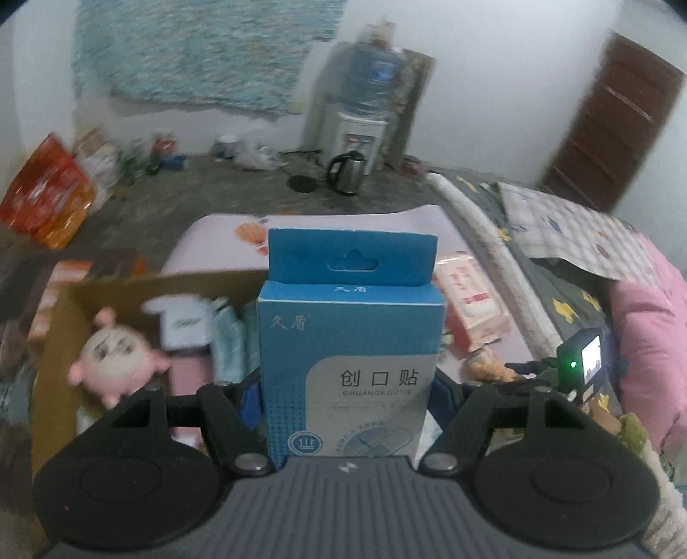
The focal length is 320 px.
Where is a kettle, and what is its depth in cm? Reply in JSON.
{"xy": [347, 181], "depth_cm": 156.1}
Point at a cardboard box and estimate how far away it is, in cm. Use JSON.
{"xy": [351, 307], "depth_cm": 10.4}
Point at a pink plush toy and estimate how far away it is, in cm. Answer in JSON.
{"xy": [118, 361], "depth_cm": 28.4}
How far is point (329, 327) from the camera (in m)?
0.105
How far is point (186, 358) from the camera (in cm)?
34.2
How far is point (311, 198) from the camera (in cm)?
151.2
